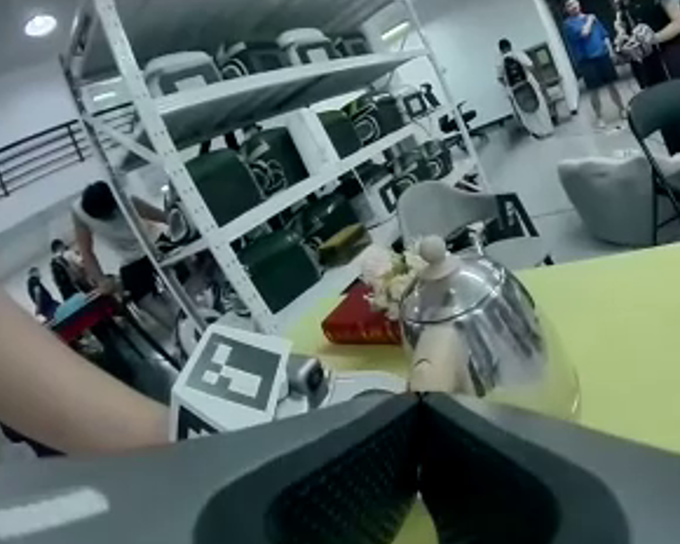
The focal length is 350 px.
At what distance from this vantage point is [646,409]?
25.2cm

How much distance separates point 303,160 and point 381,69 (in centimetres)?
101.9

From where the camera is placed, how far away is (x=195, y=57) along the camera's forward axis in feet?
4.12

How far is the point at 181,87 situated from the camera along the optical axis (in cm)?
122.8

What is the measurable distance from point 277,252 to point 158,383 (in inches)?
78.30

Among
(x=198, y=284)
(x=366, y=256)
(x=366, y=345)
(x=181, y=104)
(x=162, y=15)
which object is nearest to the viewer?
(x=366, y=256)

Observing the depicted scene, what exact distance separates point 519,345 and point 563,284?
28.3 centimetres

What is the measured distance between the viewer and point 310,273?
1.43 meters

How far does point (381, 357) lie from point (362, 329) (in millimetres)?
60

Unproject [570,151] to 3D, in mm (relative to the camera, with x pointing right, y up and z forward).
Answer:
(2369, 1229, 3019)

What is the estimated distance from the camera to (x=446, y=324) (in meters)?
0.27

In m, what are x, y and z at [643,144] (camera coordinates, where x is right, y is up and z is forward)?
(1.233, 0.504, 1.054)

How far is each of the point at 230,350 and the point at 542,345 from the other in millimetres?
246

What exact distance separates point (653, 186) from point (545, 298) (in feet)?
4.07

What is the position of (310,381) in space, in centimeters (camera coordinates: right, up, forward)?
(-2.1, -7.5, 24.9)

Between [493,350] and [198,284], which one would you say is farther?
[198,284]

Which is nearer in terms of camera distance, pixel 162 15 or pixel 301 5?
pixel 162 15

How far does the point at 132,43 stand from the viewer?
1234mm

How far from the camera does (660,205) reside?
46.58 inches

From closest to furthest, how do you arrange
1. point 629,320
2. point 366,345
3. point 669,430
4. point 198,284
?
point 669,430, point 629,320, point 366,345, point 198,284

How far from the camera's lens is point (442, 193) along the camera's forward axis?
1.50m

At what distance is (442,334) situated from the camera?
0.877 ft

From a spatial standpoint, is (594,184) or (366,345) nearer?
(366,345)
